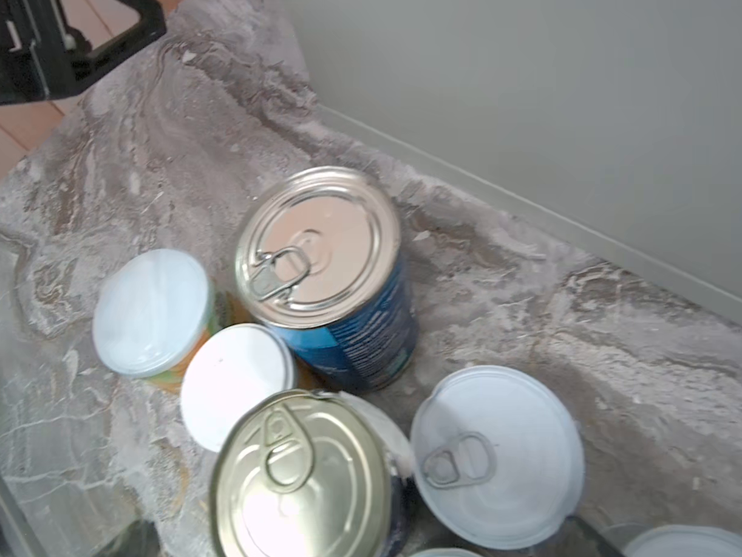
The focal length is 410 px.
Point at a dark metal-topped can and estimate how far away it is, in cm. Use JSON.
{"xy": [300, 499], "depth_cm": 15.4}
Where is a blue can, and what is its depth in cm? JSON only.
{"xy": [347, 304], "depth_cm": 18.2}
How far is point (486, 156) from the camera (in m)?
0.276
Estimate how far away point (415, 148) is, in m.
0.324
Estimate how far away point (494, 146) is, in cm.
26.4
